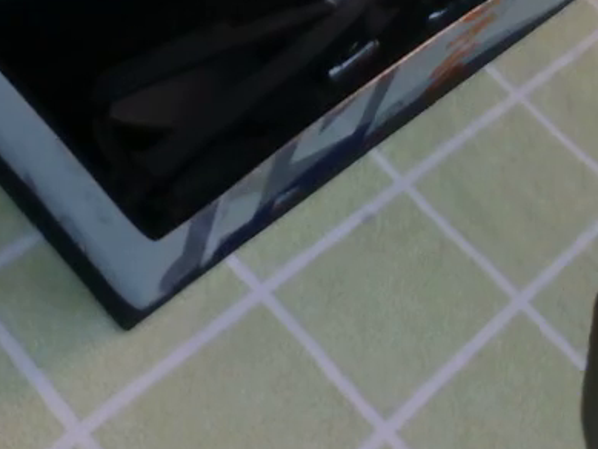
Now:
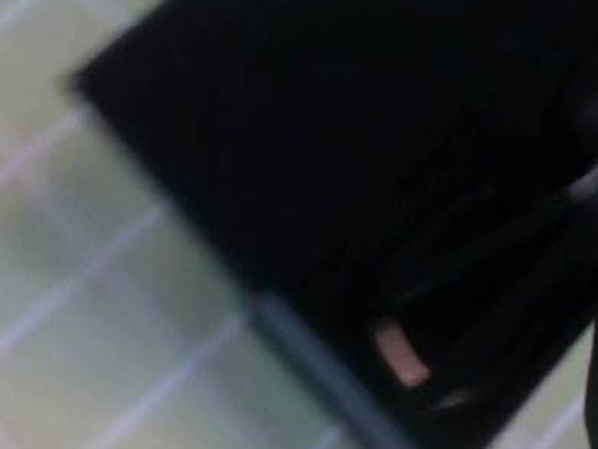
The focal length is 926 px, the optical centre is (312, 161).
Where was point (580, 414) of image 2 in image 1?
[324, 251]
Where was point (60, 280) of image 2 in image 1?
out of view
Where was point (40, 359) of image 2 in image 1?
out of view
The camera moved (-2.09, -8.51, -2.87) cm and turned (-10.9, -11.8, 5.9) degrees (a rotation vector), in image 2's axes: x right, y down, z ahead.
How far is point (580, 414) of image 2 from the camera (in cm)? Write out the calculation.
Match in image 1: (324, 251)
Lens distortion: small
Without the rotation = (324, 251) rotated by (10.9, 11.8, -5.9) degrees = (519, 62)
Disparity in y = 62 - 414 = -352 px
Pixels from centre = 62 - 161 = -99 px
Depth = (focal length * move down - pixels from centre * move ahead) / disparity = (926 * (-8.51) - (-99) * (-2.87)) / (-352) = (-7880.26 - 284.13) / (-352) = -8164.39 / (-352) = 23.2 cm
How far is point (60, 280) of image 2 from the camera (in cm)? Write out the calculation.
Match in image 1: out of view, so can't triangulate
Depth by eye ~ 26.0 cm
